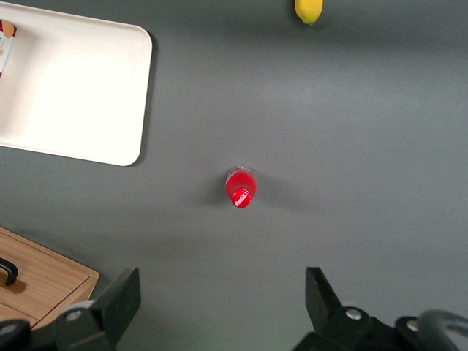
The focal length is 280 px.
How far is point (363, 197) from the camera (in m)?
0.582
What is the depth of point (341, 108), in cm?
55.8
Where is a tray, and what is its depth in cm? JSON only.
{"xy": [110, 110], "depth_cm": 54.8}
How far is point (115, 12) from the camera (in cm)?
53.0
